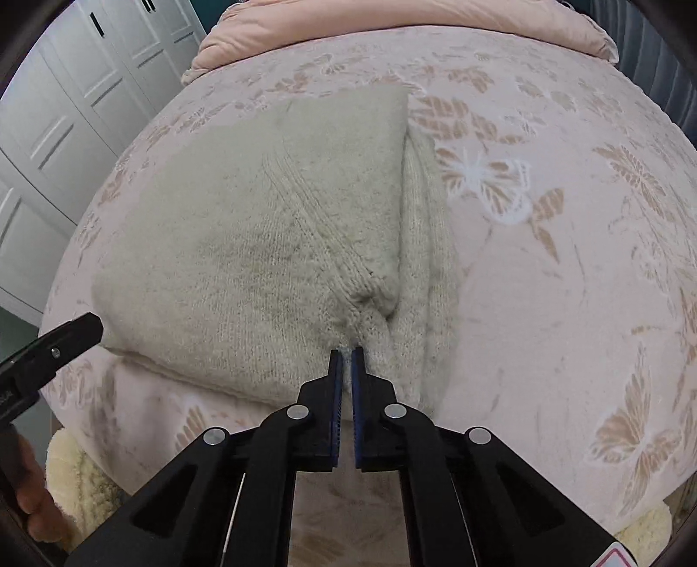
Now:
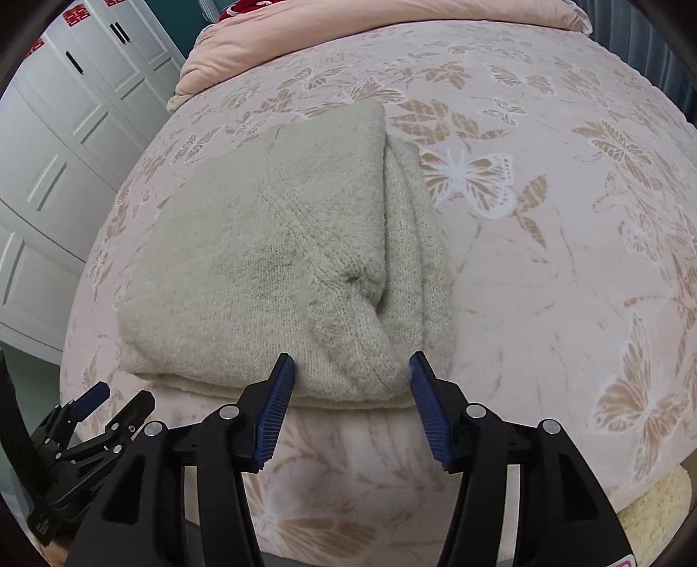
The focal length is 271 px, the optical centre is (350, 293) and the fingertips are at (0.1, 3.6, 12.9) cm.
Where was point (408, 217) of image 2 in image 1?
[422, 215]
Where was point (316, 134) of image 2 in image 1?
[332, 111]
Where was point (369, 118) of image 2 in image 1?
[391, 102]
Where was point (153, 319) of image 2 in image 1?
[127, 293]
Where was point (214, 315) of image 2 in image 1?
[197, 303]
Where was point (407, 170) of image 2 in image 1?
[425, 163]
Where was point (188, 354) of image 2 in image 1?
[163, 340]
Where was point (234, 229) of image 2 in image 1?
[227, 204]
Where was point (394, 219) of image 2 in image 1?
[408, 216]
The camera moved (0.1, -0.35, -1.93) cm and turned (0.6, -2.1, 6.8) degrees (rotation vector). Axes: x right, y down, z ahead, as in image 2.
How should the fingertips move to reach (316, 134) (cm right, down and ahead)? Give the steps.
Same point in image 1: (332, 111)
Lens distortion: too large to triangulate
Estimated depth ≈ 18.2 cm
Right of the camera ≈ -2.6 cm
Down from the camera ≈ -12.3 cm
Offset = (right, down, depth) − fingertips = (-2.6, -12.3, 18.2) − (0.1, 3.6, 12.9) = (-2.7, -15.9, 5.3) cm
If I closed now, would that point be between the fingertips? no
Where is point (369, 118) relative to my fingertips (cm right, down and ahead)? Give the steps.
Same point in image 1: (391, 102)
Lens distortion: too large to triangulate
Estimated depth ≈ 17.3 cm
Right of the camera ≈ 1.4 cm
Down from the camera ≈ -13.2 cm
Offset = (right, down, depth) − fingertips = (1.4, -13.2, 17.3) − (0.1, 3.6, 12.9) = (1.3, -16.8, 4.4) cm
If I closed now, would that point be between the fingertips? no
